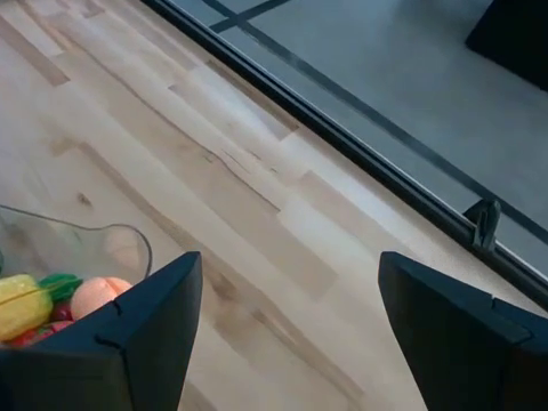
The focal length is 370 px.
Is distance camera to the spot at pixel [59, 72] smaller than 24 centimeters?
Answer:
No
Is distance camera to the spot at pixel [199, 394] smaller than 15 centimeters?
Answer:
No
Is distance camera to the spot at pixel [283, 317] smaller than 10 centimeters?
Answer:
No
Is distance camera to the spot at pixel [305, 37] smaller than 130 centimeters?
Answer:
No
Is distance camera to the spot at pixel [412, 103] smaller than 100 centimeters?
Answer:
No
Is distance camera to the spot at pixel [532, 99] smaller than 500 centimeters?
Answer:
Yes
